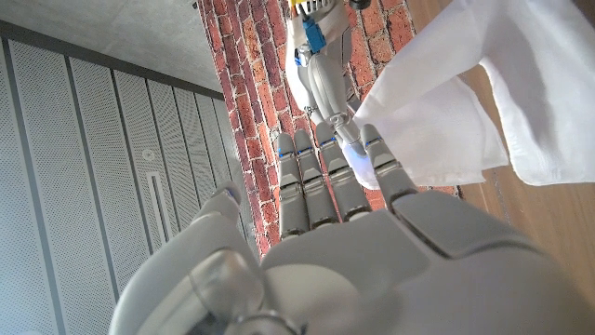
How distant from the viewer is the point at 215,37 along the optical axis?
101.7 centimetres

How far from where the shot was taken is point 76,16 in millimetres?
1031

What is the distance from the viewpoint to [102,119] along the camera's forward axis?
1.208 m

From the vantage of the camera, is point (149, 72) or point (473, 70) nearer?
point (473, 70)

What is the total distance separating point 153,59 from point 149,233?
42.55 inches

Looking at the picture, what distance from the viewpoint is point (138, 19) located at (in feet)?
3.716

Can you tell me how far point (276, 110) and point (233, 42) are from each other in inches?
15.52

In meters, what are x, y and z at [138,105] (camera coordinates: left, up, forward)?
(1.045, 0.417, 1.396)

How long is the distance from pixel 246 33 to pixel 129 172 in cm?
103.2

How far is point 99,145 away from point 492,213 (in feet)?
5.579

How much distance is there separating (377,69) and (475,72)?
399 millimetres

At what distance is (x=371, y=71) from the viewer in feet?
2.351

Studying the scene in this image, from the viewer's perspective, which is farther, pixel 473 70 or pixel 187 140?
pixel 187 140

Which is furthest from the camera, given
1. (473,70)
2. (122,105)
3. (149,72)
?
(149,72)

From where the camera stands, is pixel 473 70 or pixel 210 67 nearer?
pixel 473 70

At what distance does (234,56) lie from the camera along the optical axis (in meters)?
0.996

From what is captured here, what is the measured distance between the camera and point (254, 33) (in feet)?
3.056

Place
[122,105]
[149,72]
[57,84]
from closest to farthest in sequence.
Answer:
[57,84] < [122,105] < [149,72]

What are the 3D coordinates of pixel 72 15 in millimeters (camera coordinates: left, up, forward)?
(1090, 714, 1021)

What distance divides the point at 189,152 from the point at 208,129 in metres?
0.304

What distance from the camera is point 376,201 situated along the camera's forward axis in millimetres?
764

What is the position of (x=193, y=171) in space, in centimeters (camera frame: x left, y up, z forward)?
(78.4, 0.9, 163.8)

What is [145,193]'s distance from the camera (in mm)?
1313
